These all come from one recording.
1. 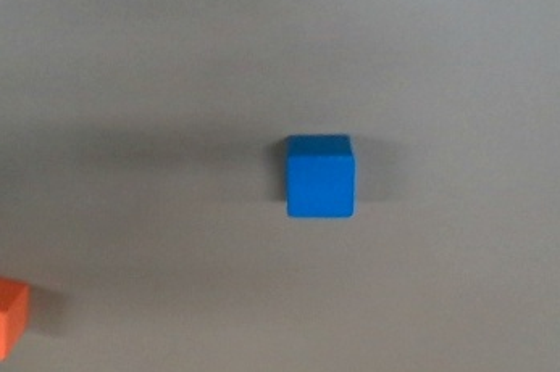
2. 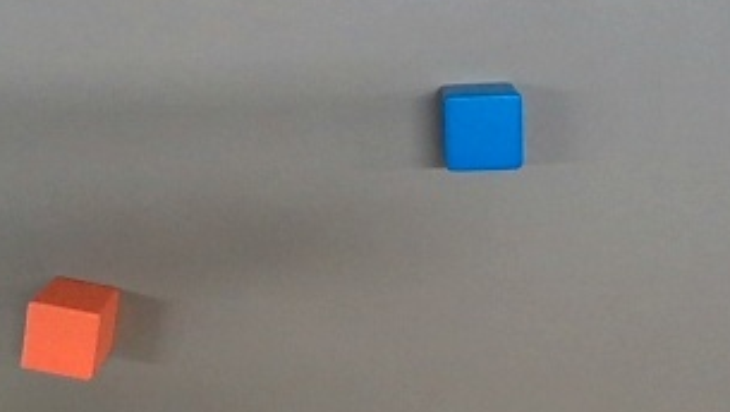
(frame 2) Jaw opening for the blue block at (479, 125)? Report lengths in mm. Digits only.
56
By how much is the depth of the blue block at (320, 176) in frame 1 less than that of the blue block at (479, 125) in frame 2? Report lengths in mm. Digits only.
135
